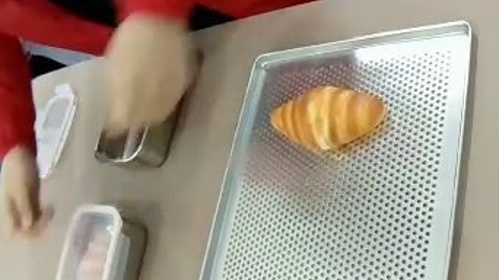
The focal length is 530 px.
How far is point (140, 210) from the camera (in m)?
0.74
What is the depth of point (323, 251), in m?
0.55
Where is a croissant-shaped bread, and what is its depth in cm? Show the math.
Position in the image: (326, 118)
Opposite edges: (315, 88), (342, 144)
Apparent span = sqrt((342 - 315)^2 + (144 - 88)^2) = 62 px
Physical span ≈ 6.9 cm
Depth = focal length * physical span / apparent span = 530 * 6.9 / 62 = 59.0 cm
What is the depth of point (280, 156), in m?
0.64
